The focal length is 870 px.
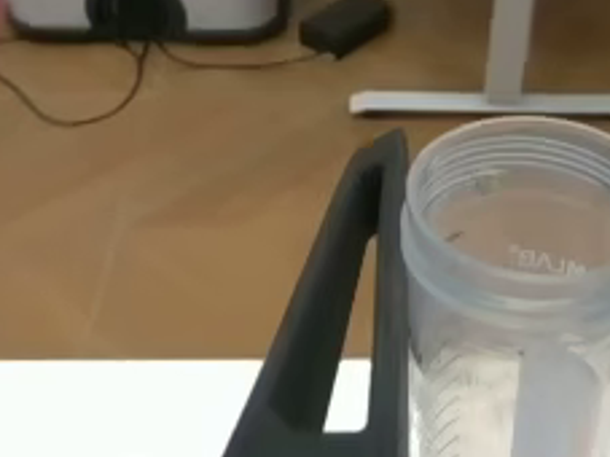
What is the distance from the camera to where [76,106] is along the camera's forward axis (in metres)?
1.76

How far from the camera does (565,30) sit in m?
1.93

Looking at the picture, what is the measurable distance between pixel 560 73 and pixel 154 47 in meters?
0.87

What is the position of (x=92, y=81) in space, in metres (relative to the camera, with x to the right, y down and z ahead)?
(-0.415, -0.296, 1.822)

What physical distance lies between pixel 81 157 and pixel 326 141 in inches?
17.29

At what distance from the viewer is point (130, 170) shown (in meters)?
1.61

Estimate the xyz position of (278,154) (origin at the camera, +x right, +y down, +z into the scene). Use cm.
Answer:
(-4.2, -13.7, 162.4)

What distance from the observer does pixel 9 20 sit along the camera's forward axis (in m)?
2.02

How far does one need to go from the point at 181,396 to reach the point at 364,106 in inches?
54.03

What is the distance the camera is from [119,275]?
4.636 ft

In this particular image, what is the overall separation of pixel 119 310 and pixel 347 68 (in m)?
0.75

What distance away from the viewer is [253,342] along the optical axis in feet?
4.25

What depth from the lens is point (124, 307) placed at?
1364 millimetres

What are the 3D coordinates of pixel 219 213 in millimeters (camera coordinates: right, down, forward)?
(-137, -26, 1510)

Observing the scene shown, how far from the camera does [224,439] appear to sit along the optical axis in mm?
344

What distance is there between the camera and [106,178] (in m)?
1.59
